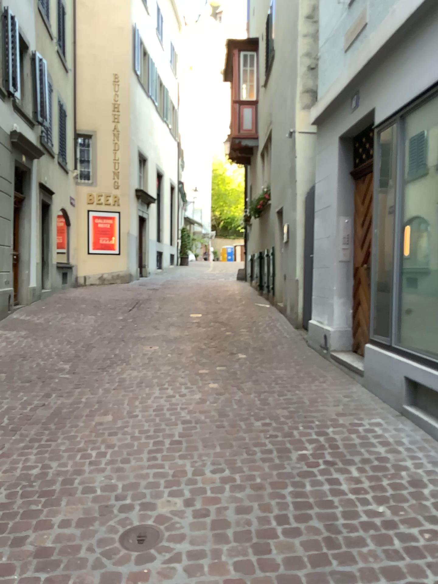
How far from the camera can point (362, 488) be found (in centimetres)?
253

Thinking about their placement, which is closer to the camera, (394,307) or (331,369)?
(394,307)

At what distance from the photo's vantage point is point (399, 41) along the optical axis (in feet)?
12.3

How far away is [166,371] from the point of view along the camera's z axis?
16.0ft

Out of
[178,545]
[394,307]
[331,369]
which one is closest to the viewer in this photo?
[178,545]

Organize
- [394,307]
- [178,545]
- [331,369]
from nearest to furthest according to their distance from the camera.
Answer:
[178,545]
[394,307]
[331,369]

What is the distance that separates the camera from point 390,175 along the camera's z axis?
3889 mm

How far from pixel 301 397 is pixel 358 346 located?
113cm

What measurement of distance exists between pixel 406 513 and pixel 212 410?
1735 millimetres

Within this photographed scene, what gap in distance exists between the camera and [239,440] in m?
3.18

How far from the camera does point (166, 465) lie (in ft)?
9.34

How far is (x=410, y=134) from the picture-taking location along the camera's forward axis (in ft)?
11.8

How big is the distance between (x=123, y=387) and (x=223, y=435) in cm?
141

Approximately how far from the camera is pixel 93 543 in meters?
2.14

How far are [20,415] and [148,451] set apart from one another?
1.27 metres

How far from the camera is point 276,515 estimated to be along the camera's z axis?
231 centimetres

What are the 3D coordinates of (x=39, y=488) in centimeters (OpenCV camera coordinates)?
(-98, 110, 263)

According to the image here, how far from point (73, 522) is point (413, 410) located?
2.42m

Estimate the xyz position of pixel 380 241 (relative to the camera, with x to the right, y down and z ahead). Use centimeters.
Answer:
(137, -37, 405)

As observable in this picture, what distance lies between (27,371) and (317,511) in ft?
11.2

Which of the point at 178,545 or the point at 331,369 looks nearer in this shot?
the point at 178,545

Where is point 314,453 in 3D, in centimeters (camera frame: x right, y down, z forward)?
(59, 102, 294)
